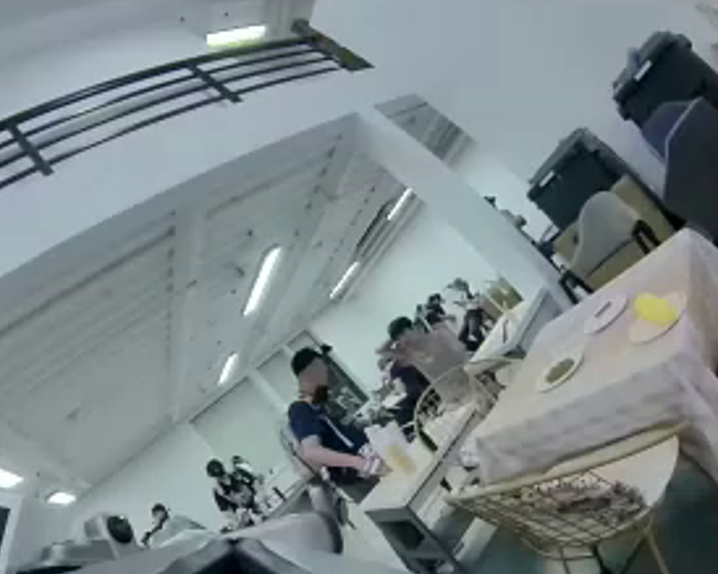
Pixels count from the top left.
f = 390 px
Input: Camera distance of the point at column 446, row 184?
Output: The point at column 446, row 184 sits about 295.6 cm away.
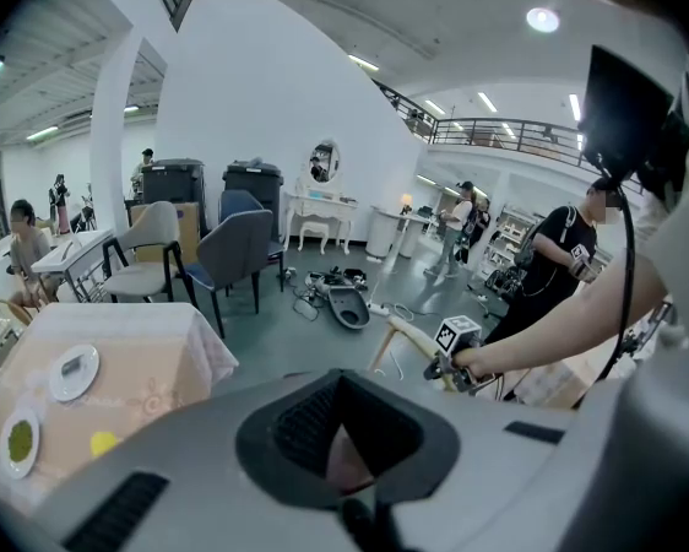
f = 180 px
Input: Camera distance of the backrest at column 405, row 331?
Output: The backrest at column 405, row 331 sits about 53.1 cm away.
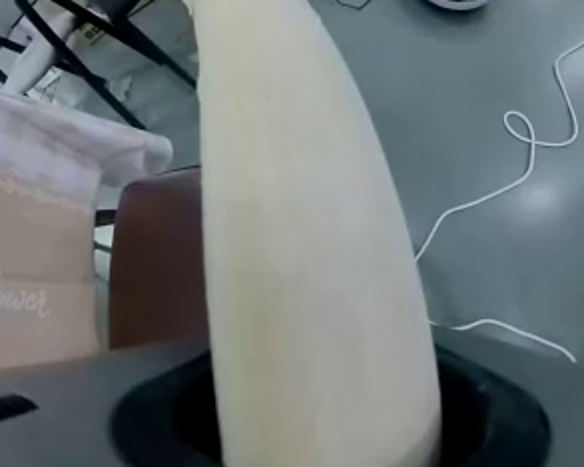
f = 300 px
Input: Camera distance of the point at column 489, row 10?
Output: The point at column 489, row 10 sits about 63.9 cm away.
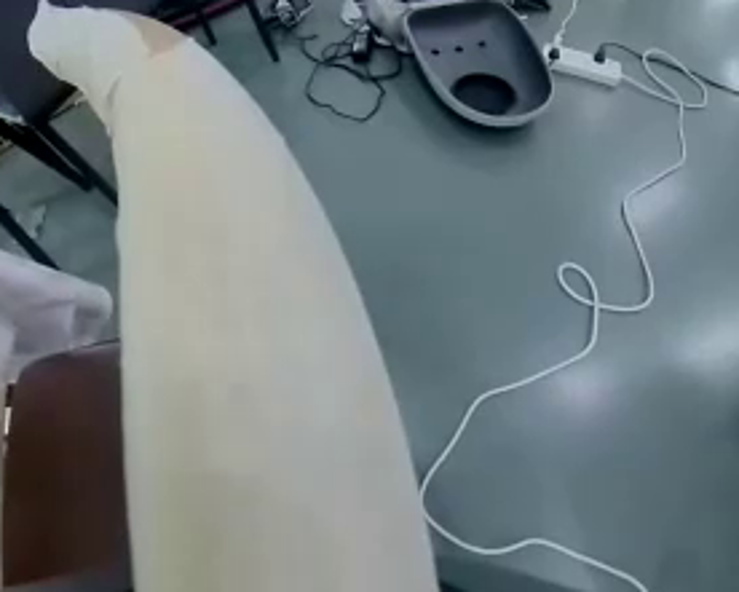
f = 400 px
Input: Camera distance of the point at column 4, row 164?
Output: The point at column 4, row 164 sits about 126.0 cm away.
